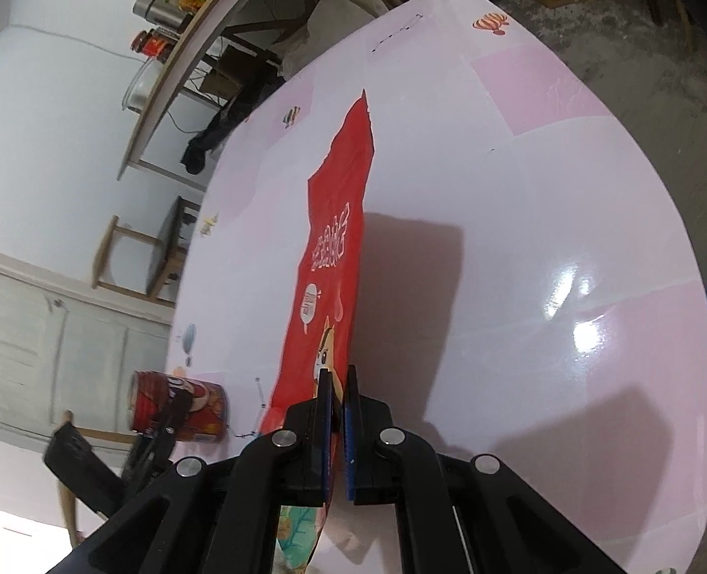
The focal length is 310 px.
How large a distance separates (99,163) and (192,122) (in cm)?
59.0

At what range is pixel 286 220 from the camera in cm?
28.8

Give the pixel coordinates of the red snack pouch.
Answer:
(338,232)

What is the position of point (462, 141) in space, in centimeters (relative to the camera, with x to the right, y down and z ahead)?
(7.0, -9.3, 17.2)

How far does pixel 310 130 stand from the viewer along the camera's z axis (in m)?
0.321

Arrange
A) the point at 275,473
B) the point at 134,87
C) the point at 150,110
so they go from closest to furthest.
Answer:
the point at 275,473
the point at 150,110
the point at 134,87

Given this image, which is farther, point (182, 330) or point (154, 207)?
point (154, 207)

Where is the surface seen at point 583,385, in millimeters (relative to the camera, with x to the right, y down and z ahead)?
(95, 38, 94)

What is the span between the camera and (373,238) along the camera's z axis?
0.652 ft

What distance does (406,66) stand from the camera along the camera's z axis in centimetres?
23.6

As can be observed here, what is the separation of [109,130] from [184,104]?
0.557 metres

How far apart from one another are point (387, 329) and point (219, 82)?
1706 millimetres

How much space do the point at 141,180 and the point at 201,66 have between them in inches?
28.40

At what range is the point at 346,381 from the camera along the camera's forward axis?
10.5 centimetres

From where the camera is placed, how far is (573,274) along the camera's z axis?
0.110 m

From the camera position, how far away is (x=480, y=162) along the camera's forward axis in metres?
0.158

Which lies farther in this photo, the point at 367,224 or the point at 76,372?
the point at 76,372

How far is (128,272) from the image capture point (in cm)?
124.7
